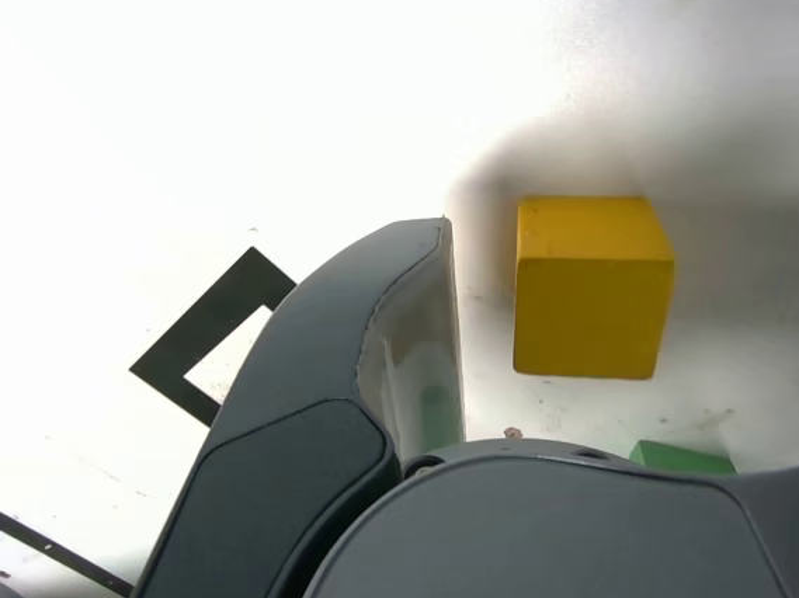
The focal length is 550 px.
(1) In a camera coordinate system whose z axis points into the scene, would the thin black strip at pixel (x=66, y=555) sit at a higher z than the yellow cube at pixel (x=594, y=281)?
Solution: yes
(2) If this photo were flipped top-to-bottom, which side of the yellow cube at pixel (x=594, y=281) would the thin black strip be on: left or right?
Solution: left
(3) For a narrow frame that holds only half the photo, right or left, which half should go in so the thin black strip is included?
Solution: left
(4) If the camera's view of one object were obstructed by the other after lining them up, which would be doing the obstructing, the thin black strip or the yellow cube at pixel (x=594, y=281)?
Solution: the yellow cube
(5) Would turning the camera left swing it toward or away from the yellow cube at pixel (x=594, y=281)?
Solution: away from
